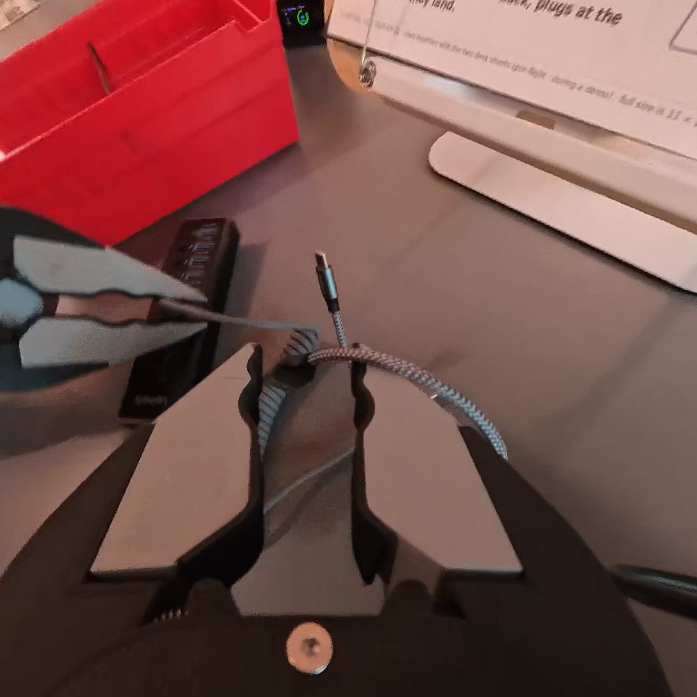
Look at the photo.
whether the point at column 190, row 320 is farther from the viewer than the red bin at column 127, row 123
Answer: nope
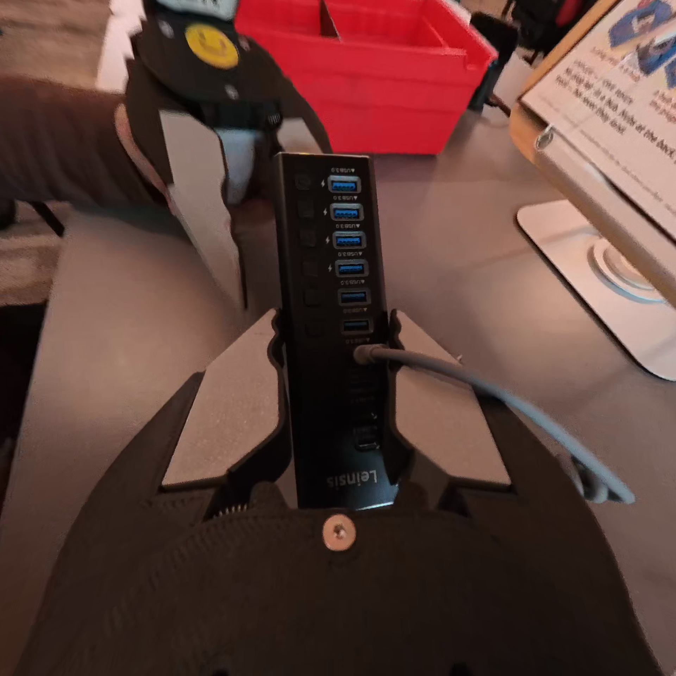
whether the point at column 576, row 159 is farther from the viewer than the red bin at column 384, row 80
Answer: nope
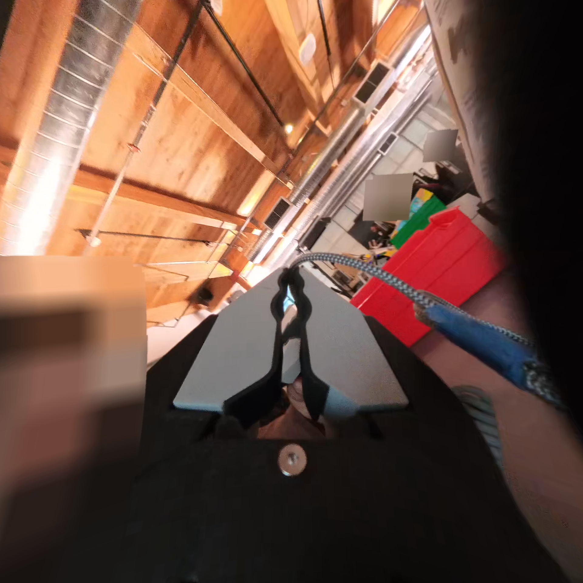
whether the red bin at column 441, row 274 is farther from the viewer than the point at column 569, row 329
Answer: yep
